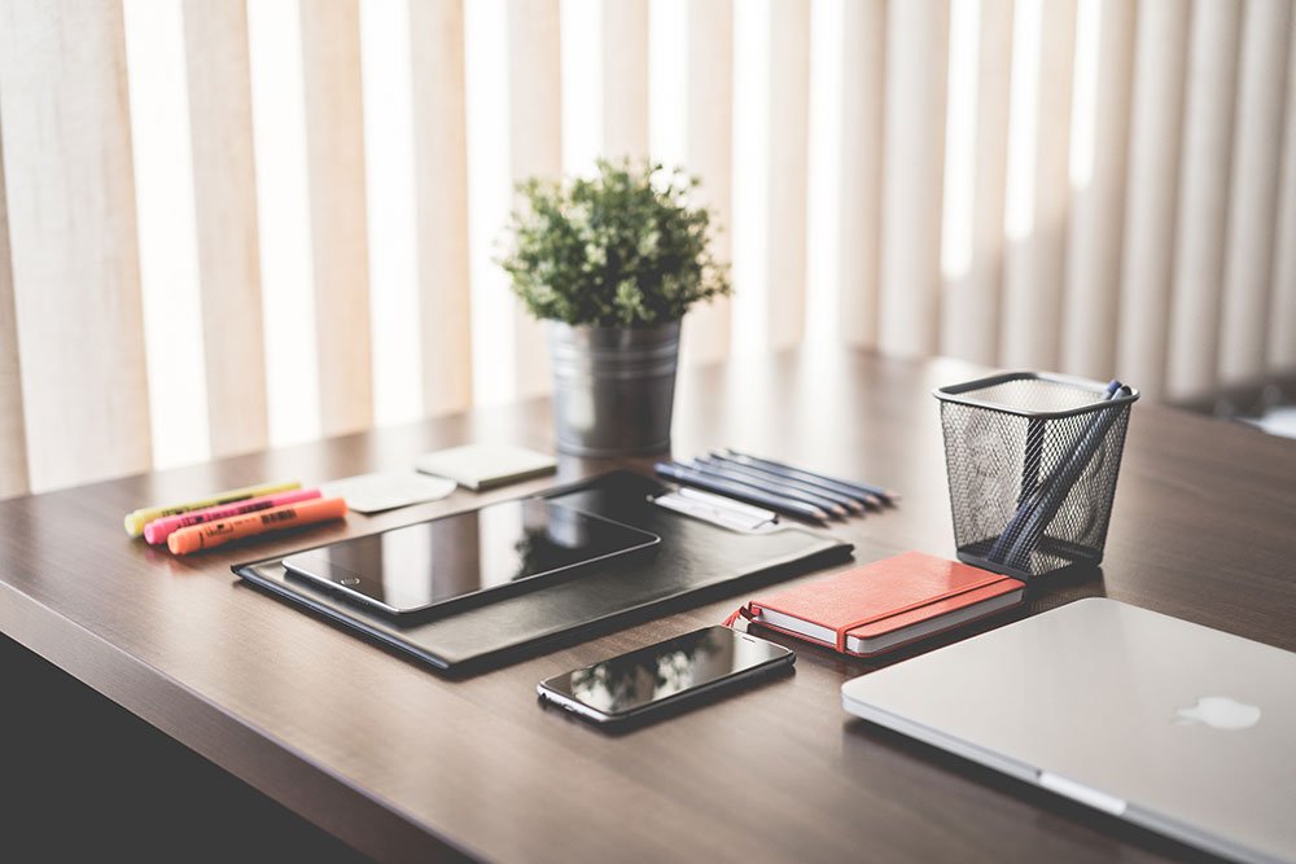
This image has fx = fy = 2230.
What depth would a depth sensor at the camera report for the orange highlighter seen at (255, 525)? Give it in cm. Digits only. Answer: 111.7
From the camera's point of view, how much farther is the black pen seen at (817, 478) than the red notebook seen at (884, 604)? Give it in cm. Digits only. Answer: 20.3
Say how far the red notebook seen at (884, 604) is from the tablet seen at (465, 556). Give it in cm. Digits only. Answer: 20.5
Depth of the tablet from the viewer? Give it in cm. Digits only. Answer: 106.5
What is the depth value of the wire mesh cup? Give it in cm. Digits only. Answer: 104.4
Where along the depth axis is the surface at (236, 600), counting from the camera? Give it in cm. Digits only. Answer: 103.4
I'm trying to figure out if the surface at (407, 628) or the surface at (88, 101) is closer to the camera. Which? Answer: surface at (407, 628)
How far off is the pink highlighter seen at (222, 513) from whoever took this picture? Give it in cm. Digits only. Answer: 112.3
